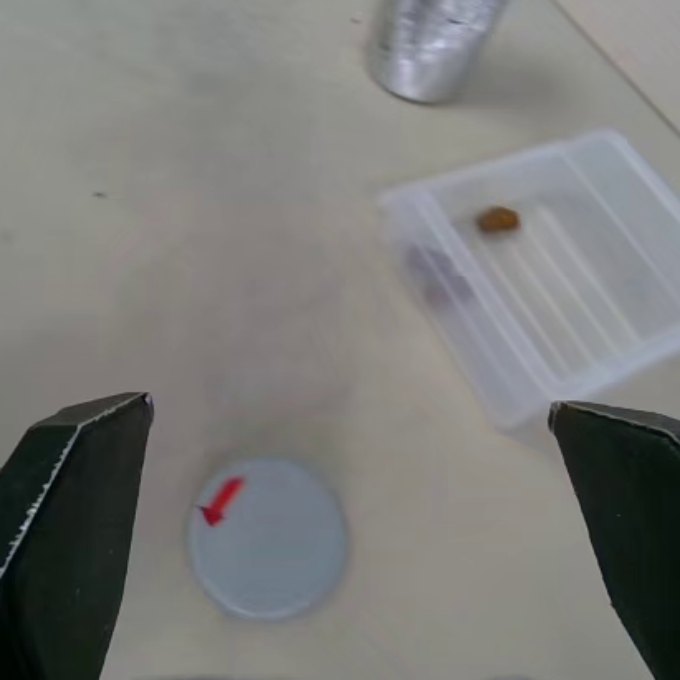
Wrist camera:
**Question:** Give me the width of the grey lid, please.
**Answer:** Approximately 0.052 m.

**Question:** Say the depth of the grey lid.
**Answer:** Maybe 0.214 m.

